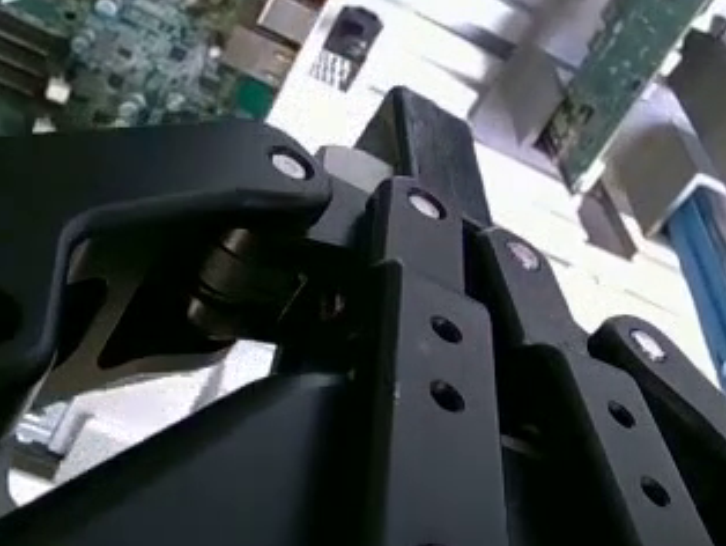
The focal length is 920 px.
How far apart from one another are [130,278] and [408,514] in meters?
0.044

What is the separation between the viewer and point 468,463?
0.248 feet

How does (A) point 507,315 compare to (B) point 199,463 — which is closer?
(B) point 199,463

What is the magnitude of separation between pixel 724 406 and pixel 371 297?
4.8cm

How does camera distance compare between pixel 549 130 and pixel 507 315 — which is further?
pixel 549 130

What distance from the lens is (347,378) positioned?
3.58 inches

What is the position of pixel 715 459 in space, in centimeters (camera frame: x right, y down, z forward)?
(3.9, 2.1, 10.4)

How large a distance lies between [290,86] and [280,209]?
10.2cm

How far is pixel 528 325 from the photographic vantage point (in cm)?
10.8

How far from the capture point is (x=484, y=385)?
87mm

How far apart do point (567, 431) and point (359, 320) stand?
24 millimetres

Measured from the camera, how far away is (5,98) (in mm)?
369

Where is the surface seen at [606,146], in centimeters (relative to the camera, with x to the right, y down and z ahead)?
(8.2, -4.2, 30.4)

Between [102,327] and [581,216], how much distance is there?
0.760ft

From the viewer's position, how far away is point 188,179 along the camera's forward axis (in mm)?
98

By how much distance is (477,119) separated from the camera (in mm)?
390

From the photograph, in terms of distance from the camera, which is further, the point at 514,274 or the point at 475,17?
the point at 475,17

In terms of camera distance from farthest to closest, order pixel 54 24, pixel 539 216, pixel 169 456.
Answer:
pixel 539 216 → pixel 54 24 → pixel 169 456

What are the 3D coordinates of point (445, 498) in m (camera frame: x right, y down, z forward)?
(0.006, 0.017, 0.071)

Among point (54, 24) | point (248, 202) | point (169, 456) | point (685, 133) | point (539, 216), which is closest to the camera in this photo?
point (169, 456)

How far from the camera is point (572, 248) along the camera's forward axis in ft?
1.430

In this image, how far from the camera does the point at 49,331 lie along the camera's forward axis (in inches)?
2.87

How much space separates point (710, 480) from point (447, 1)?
0.289m
